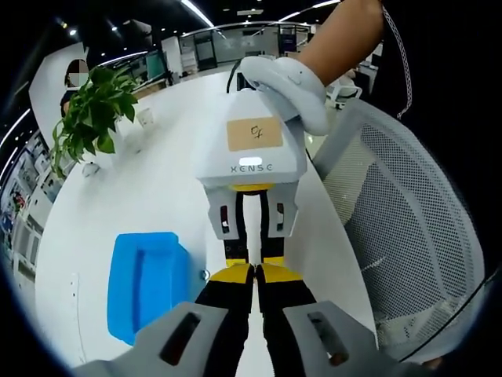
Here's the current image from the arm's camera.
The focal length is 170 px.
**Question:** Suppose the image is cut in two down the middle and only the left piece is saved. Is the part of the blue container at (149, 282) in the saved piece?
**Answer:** Yes

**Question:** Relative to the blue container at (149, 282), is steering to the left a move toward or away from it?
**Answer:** Toward

